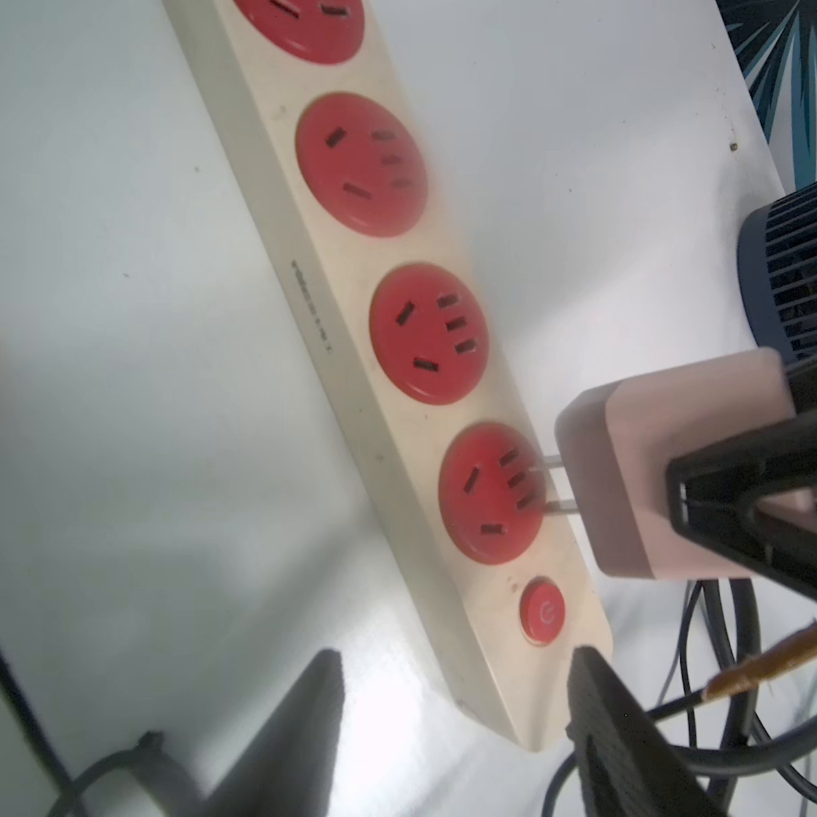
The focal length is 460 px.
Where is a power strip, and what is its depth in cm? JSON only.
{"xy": [289, 63], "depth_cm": 11.5}
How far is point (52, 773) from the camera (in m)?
0.092
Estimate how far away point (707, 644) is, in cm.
22.0
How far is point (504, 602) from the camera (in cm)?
12.6
